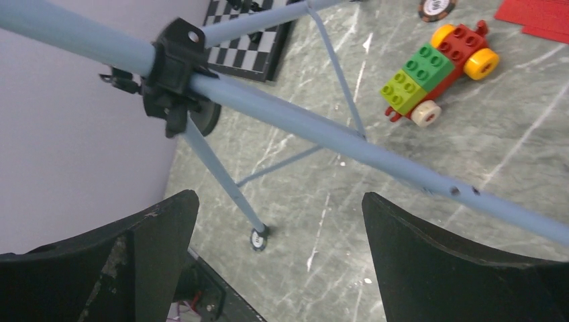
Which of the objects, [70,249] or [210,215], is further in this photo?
[210,215]

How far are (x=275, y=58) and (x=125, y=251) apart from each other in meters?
0.458

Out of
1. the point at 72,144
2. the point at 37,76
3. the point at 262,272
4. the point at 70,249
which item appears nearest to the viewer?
the point at 70,249

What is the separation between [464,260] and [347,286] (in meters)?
0.315

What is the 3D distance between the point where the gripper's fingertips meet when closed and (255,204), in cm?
34.9

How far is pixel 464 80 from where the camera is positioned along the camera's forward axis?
291mm

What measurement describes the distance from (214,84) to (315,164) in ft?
0.894

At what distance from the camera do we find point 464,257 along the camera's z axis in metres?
0.065

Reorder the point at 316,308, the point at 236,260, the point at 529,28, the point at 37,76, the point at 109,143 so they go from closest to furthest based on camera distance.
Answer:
1. the point at 529,28
2. the point at 316,308
3. the point at 236,260
4. the point at 37,76
5. the point at 109,143

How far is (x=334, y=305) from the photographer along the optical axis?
0.355 m

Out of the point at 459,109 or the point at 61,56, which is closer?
the point at 459,109

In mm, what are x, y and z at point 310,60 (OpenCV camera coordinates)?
(32, -155, 452)

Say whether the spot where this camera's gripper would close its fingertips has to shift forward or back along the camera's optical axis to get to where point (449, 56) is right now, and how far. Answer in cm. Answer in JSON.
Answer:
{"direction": "forward", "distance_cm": 12.9}

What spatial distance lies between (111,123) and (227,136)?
30.5 centimetres

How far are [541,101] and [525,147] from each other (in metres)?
0.041

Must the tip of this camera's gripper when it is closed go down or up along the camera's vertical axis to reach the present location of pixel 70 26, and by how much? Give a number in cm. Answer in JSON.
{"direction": "up", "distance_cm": 7.9}

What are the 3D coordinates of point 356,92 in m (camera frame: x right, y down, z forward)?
(0.088, -0.088, 0.381)

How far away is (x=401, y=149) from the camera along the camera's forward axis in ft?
1.070

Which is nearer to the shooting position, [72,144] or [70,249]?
[70,249]

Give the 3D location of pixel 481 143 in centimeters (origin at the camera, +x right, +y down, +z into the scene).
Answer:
(18.1, -1.5, 27.2)

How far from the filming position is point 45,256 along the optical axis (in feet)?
0.204

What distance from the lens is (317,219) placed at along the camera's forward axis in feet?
1.293

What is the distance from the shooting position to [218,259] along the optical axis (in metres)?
0.541

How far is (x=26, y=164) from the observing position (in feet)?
1.912

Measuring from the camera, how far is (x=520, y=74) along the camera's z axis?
0.850 feet

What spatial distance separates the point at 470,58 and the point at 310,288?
1.057ft

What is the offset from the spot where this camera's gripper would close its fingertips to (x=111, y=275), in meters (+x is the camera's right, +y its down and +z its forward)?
(-0.043, 0.013, -0.071)
